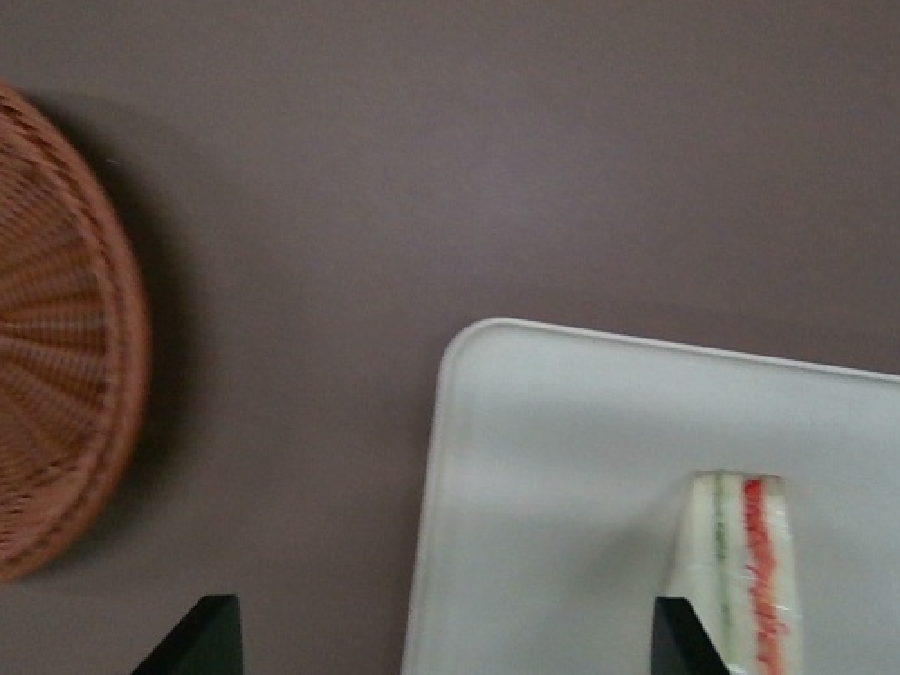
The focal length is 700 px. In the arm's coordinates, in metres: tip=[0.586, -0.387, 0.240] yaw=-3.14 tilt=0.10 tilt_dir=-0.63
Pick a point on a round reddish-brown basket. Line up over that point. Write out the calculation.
Round reddish-brown basket: pixel (33, 289)
Spot straight below the gripper: (514, 430)
Offset right in the picture ≈ -0.268 m
Offset up in the picture ≈ 0.081 m
Picture right, in the arm's axes = (cos(yaw), sin(yaw)) = (cos(-3.14), sin(-3.14)) = (-1.000, -0.002)
Picture up, in the arm's axes = (-sin(yaw), cos(yaw)) = (0.002, -1.000)
Move = offset right × picture right + offset up × picture up = -0.268 × (-1.000, -0.002) + 0.081 × (0.002, -1.000) = (0.268, -0.080) m
Goal = tip + move = (0.586, -0.387) + (0.268, -0.080) = (0.854, -0.467) m
Length of the move = √(0.268² + (-0.080)²) = 0.280 m
Lined up before the move (within 0.02 m)? 0.280 ≥ 0.02, so no
